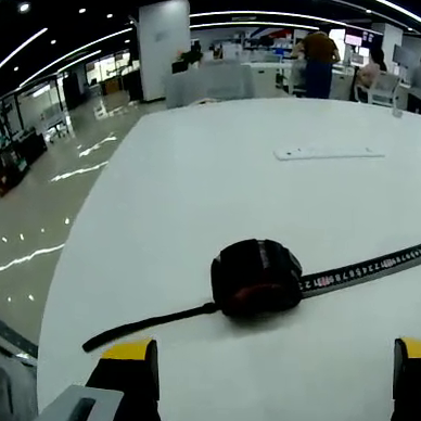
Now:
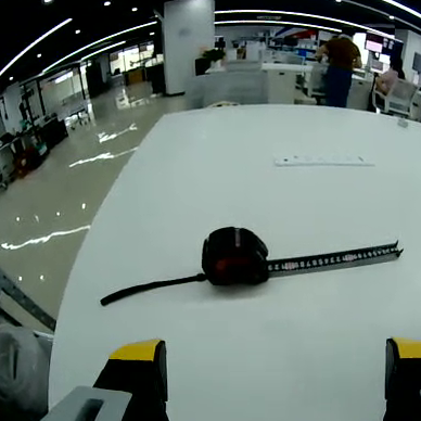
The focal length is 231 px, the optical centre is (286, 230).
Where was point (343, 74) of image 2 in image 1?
[325, 68]
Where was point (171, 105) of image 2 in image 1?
[151, 110]
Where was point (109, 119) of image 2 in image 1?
[87, 131]
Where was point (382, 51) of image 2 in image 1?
[362, 44]
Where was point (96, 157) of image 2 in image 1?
[76, 170]
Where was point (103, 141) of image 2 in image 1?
[83, 153]
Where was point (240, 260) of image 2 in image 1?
[269, 285]
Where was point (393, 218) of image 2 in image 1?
[417, 212]
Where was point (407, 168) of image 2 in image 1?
[414, 158]
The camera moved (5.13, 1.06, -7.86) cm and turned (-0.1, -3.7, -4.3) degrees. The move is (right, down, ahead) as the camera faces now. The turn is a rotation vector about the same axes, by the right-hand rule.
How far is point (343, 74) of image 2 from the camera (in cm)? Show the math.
Same point in image 1: (325, 68)
Lens distortion: too large to triangulate
Depth by eye ≈ 239.3 cm
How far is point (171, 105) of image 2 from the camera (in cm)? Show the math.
Same point in image 1: (151, 110)
Lens distortion: too large to triangulate
Depth by eye ≈ 368.9 cm
